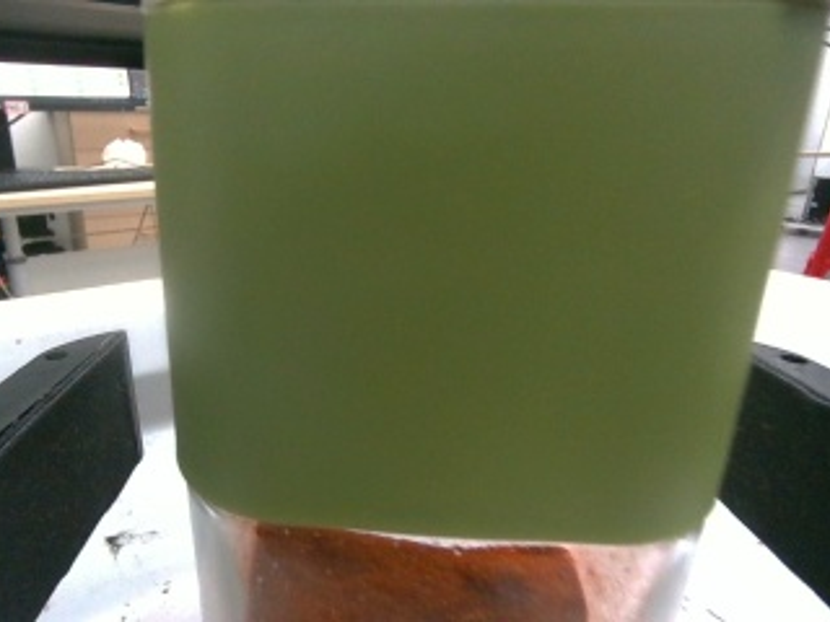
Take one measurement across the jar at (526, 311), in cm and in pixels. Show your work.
Physical span ≈ 5.1 cm
Endpoints: (167, 311), (758, 311)
Apparent span = 758 - 167 = 591 px
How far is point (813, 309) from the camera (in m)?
0.358
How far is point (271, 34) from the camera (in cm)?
4.1
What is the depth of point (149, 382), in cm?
24.5
